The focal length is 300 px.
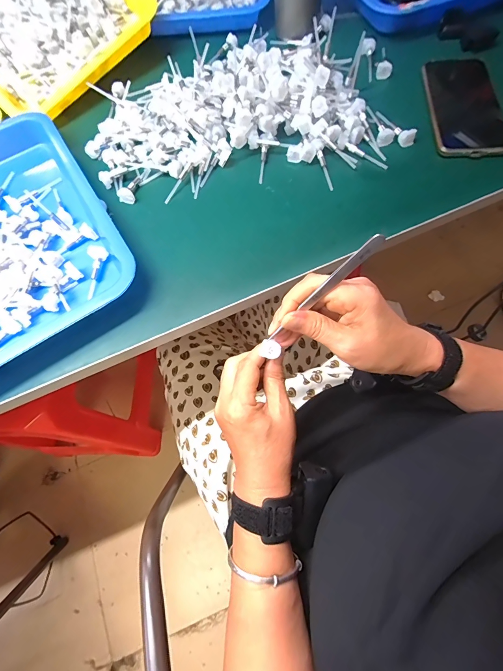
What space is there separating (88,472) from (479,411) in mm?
1081

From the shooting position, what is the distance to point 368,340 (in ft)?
0.779

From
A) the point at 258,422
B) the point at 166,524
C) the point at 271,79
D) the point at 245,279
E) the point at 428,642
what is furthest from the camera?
the point at 166,524

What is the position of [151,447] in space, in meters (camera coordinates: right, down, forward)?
(-0.308, 0.346, 0.939)

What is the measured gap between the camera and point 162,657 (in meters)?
0.303

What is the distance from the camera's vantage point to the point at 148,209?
0.363 meters

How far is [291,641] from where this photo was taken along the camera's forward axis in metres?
0.242

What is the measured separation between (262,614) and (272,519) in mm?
73

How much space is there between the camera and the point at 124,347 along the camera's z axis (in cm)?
29.4

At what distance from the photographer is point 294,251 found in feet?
1.066

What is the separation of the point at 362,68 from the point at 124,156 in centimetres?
33.6

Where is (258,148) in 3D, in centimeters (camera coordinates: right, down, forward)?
(0.8, -22.9, 37.1)

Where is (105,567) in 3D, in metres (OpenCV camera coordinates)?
(-0.423, 0.672, 0.879)

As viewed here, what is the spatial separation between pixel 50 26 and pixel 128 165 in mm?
247

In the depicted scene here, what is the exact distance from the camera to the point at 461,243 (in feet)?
3.393

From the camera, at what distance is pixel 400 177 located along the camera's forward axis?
1.145ft

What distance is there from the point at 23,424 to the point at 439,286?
52.23 inches

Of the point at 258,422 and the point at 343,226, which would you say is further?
the point at 343,226

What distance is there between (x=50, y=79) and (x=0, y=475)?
114.2cm

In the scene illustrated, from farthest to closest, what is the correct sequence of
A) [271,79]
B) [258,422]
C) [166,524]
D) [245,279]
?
1. [166,524]
2. [271,79]
3. [245,279]
4. [258,422]

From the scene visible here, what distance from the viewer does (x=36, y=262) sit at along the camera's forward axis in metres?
0.327

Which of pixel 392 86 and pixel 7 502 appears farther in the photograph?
pixel 7 502

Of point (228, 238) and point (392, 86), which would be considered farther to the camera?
point (392, 86)
